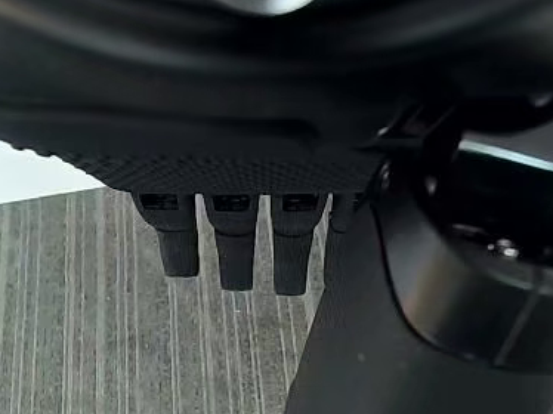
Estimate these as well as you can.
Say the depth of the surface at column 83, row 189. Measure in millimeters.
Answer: ~690 mm
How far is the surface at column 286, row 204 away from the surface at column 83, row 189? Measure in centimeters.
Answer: ~63.5 cm
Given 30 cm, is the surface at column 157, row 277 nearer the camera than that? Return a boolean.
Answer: false
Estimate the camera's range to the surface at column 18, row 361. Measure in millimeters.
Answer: ~600 mm
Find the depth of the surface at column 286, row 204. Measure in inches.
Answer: ~5.1 in
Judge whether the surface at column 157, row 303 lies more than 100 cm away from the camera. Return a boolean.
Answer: false
